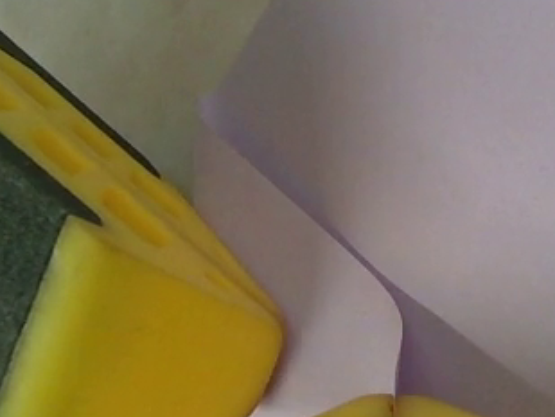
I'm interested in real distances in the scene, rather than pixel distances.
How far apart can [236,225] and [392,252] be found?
0.104 ft

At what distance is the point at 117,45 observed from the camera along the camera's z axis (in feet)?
0.512

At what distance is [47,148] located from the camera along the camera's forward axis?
0.089 meters

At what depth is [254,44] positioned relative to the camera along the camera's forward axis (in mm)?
131

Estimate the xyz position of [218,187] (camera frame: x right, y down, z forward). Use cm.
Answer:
(-1.0, -0.4, 13.0)

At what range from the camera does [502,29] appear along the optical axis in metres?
0.100

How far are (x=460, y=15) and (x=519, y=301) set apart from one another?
4.4 centimetres

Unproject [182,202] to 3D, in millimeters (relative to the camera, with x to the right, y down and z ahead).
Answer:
(-15, -1, 117)

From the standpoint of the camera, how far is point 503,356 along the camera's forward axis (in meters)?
0.091

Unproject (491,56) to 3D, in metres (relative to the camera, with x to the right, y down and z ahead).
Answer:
(0.031, -0.022, 0.100)

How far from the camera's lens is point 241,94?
5.14 inches

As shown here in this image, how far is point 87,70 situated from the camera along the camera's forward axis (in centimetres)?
16.1

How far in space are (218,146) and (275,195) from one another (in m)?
0.017

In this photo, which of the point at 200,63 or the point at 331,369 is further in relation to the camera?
the point at 200,63

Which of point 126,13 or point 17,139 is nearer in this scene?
point 17,139

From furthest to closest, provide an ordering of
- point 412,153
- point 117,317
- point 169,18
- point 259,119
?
point 169,18 > point 259,119 > point 412,153 > point 117,317

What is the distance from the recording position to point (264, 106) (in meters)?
0.127

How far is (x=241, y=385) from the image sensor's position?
0.102 m

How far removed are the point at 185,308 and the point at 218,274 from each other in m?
0.013

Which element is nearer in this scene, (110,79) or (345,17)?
(345,17)

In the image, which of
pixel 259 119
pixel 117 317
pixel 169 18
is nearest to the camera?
pixel 117 317

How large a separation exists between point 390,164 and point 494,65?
2.2 centimetres

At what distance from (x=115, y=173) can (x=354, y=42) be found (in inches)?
1.75
